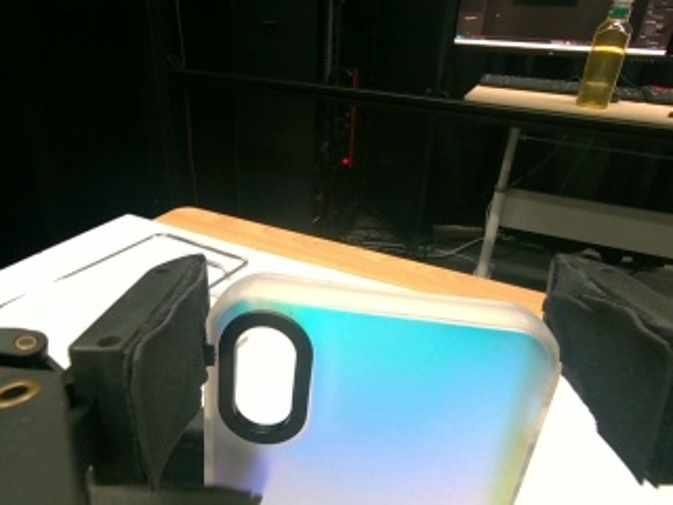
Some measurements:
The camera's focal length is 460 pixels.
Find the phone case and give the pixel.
(x=385, y=411)
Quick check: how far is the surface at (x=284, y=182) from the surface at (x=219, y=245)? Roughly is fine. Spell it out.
One hundred twelve centimetres.
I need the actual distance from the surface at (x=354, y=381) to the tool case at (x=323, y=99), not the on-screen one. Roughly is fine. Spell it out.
No tool case in view.
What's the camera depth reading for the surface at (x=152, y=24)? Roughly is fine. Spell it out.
One hundred eighteen centimetres.
